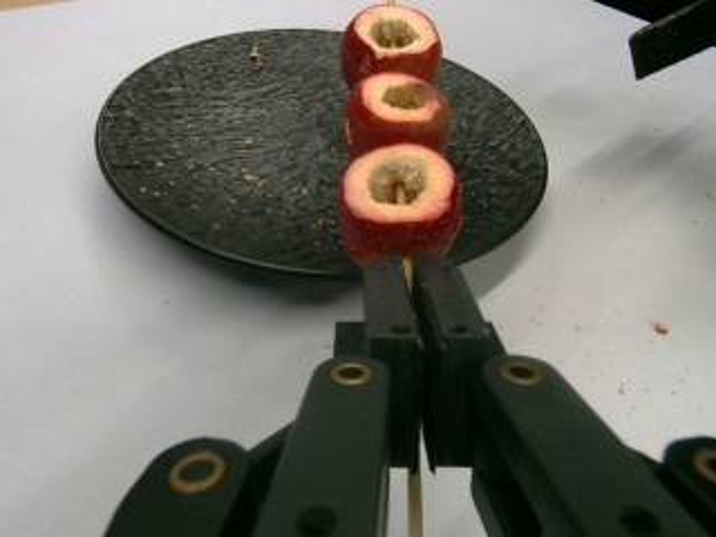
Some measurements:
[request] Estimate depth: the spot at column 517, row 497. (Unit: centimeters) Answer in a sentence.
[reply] Its depth is about 6.4 centimetres.
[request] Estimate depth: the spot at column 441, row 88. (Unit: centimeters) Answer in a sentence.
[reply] Its depth is about 28.1 centimetres.
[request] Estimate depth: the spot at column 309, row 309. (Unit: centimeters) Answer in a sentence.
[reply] Its depth is about 18.1 centimetres.
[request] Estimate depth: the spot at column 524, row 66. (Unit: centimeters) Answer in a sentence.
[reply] Its depth is about 36.1 centimetres.
